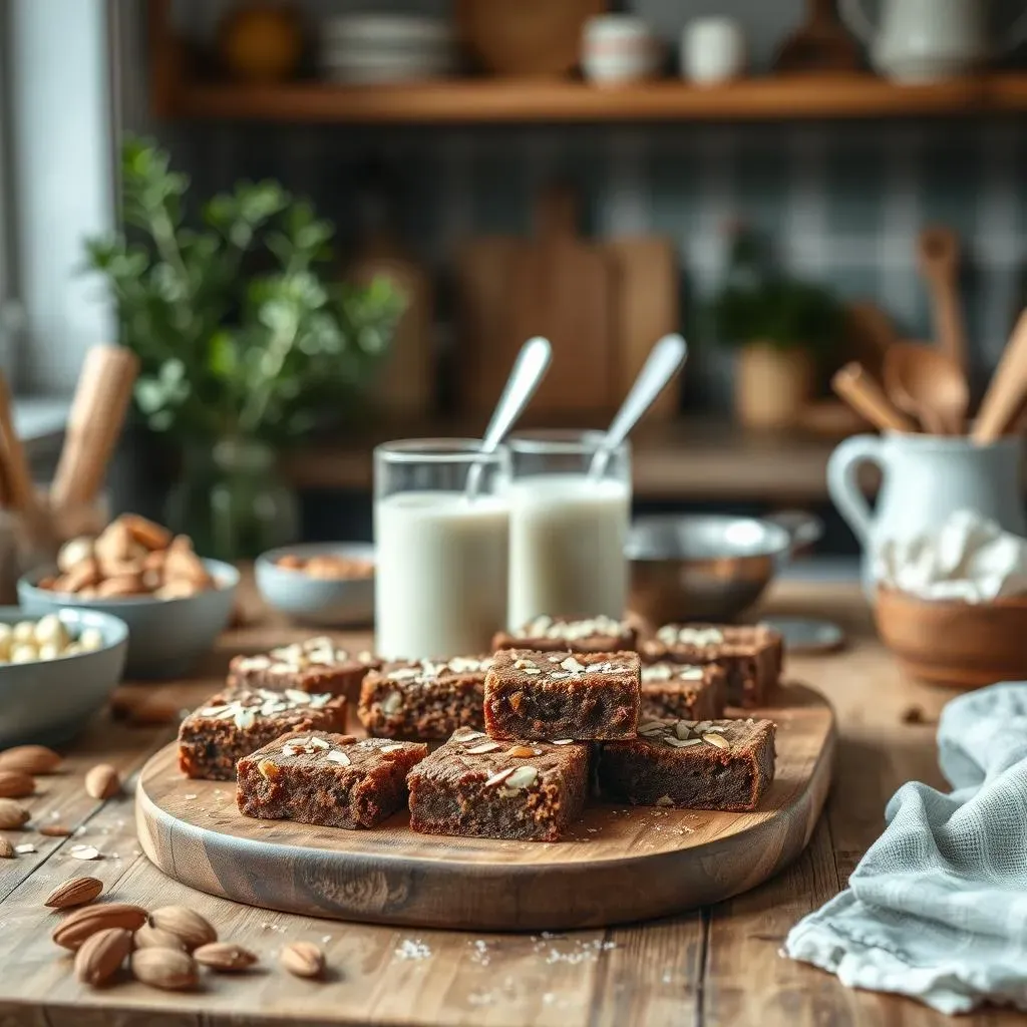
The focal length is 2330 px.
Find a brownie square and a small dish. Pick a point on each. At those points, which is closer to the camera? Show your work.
Brownie square: pixel (326, 778), depth ≈ 97.3 cm
Small dish: pixel (151, 619), depth ≈ 121.6 cm
Depths: 97.3 < 121.6
Closer: brownie square
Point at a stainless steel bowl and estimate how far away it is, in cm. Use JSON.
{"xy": [709, 562], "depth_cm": 128.0}
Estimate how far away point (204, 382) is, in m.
1.647
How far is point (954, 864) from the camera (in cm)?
96.8
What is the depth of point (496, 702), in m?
1.004
